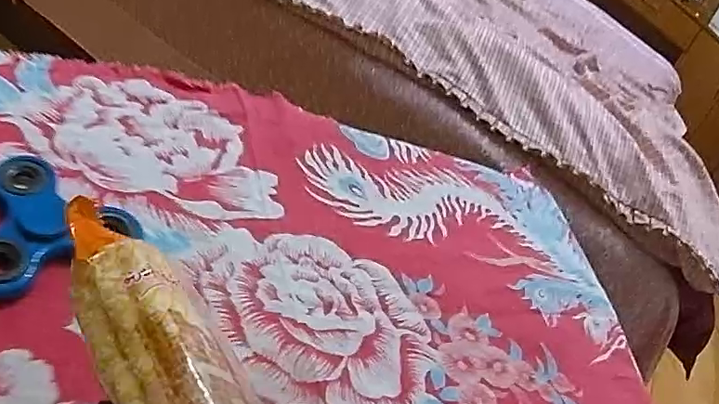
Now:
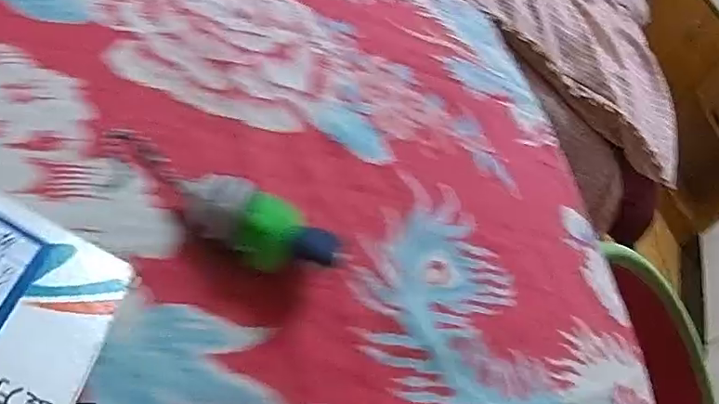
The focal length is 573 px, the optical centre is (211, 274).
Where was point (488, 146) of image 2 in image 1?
[565, 385]
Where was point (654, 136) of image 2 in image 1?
[710, 250]
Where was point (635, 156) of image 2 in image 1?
[693, 275]
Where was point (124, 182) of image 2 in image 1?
out of view
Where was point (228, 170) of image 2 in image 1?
out of view
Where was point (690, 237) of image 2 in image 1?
out of view
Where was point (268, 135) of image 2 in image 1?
out of view
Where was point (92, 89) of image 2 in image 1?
out of view
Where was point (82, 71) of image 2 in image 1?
out of view
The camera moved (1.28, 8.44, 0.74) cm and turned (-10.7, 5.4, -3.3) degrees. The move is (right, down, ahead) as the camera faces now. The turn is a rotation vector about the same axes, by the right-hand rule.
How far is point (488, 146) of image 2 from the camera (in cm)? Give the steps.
Match in image 1: (565, 385)
Lens distortion: too large to triangulate
Depth by eye ≈ 26.5 cm
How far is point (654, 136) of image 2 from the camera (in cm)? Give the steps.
Match in image 1: (710, 250)
Lens distortion: too large to triangulate
Depth by eye ≈ 59.2 cm
